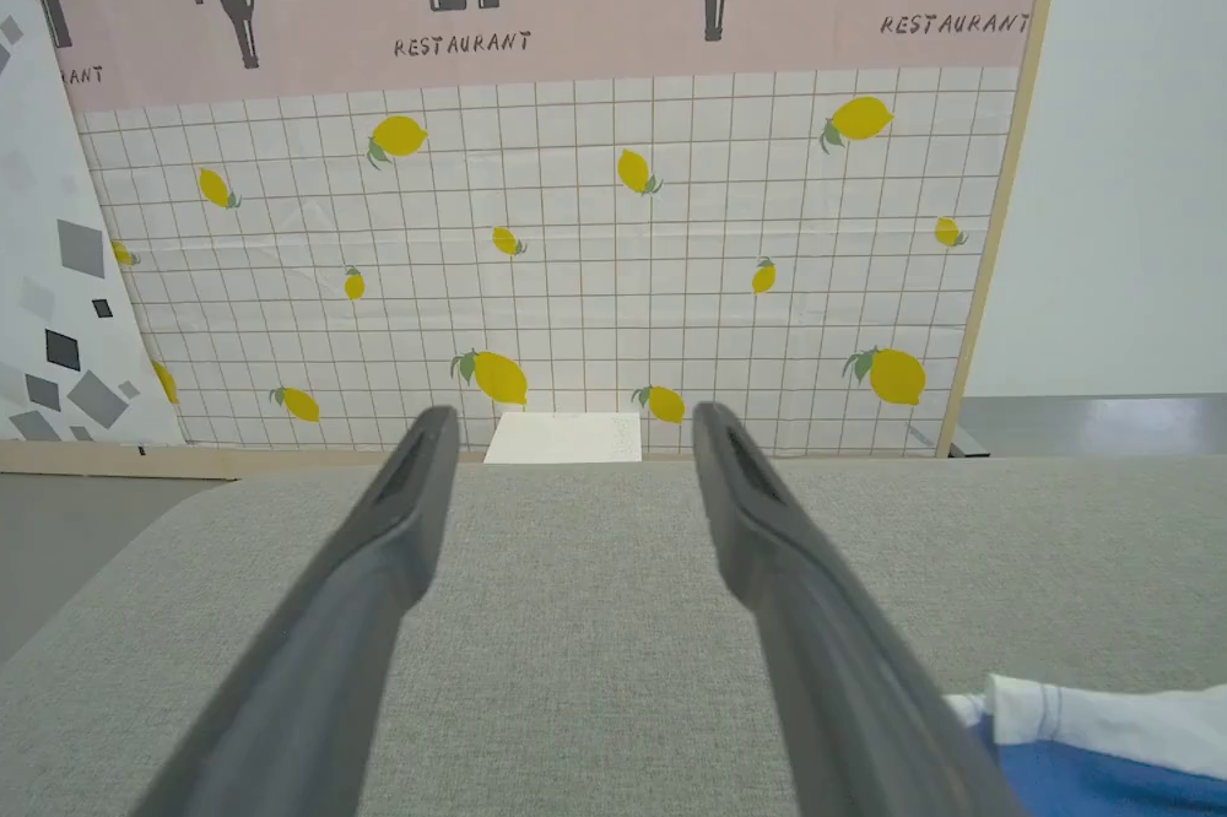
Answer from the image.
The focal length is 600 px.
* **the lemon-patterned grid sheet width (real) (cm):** 45.7
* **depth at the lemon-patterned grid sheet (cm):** 86.0
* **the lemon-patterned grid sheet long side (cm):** 122.4
